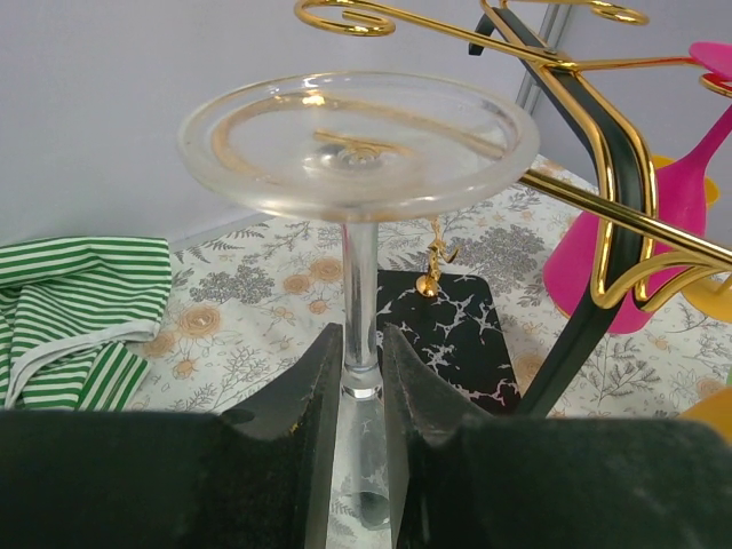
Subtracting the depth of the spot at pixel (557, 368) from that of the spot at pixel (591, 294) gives -3.0 centimeters.
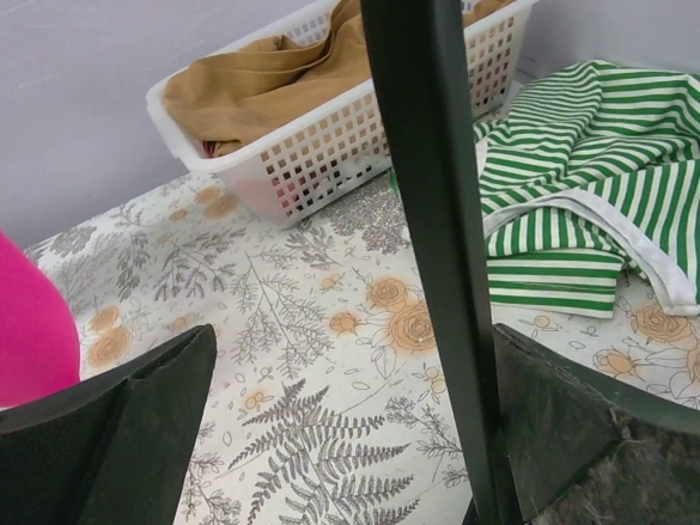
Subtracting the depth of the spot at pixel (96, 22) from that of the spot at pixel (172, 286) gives -7.8 centimeters.
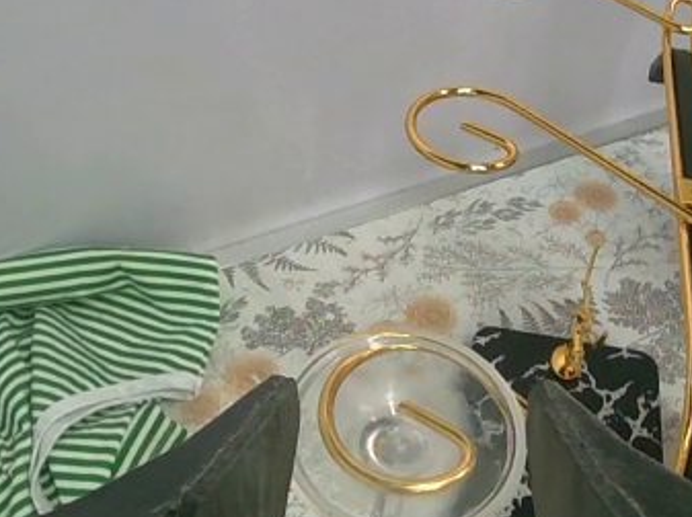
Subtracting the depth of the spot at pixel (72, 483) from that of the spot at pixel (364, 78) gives 12.8 centimeters.
